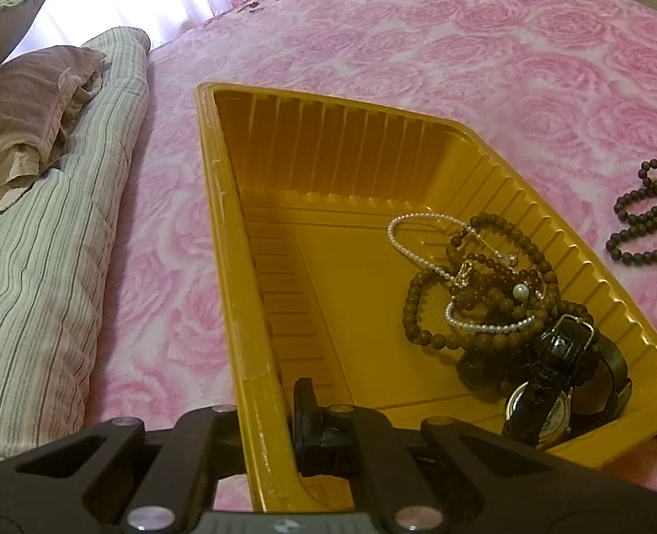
Measured from the camera, the black-strapped watch at (542, 409) is 7.3 inches away.
Measured from the camera, the surface at (245, 293) is 5.7 inches away.
Measured from the camera, the surface at (544, 156) is 14.0 inches away.
Measured from the camera, the surface at (240, 111) is 10.8 inches away.
Measured from the camera, the surface at (202, 187) is 19.5 inches away.
Measured from the camera, the surface at (382, 275) is 10.6 inches away.
In camera coordinates, the surface at (57, 148) has a depth of 20.5 inches.
